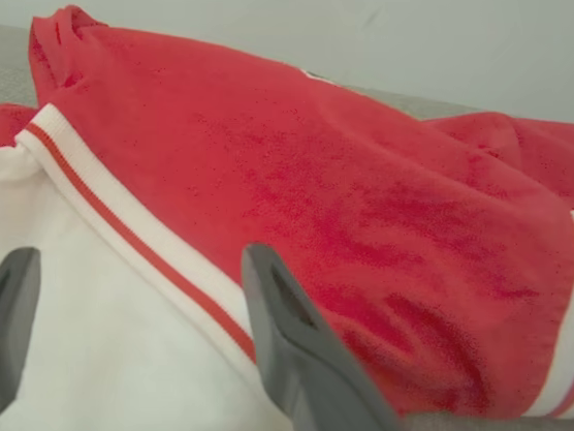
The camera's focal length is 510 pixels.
In this image, the depth of the garment at pixel (x=281, y=177) is roughly 6 inches.
The Euclidean distance from the garment at pixel (x=281, y=177) to the surface at (x=426, y=298) measures 2 inches.
Between the surface at (x=200, y=53) and the surface at (x=426, y=298), the one more in the foreground is the surface at (x=426, y=298).
